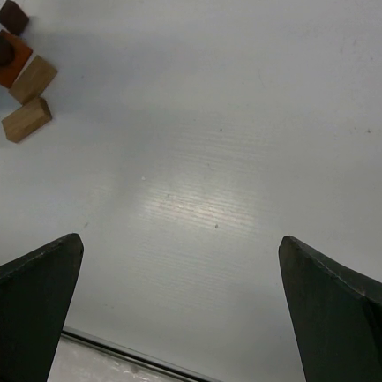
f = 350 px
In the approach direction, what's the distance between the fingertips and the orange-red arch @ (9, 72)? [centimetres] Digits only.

32

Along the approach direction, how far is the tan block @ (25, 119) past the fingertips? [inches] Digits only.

10

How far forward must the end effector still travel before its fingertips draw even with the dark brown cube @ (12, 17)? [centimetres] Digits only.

37

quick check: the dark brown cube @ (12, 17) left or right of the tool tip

left

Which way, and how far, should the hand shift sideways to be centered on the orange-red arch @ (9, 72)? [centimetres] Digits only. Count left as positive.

23

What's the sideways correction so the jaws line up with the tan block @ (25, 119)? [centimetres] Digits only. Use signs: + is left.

19

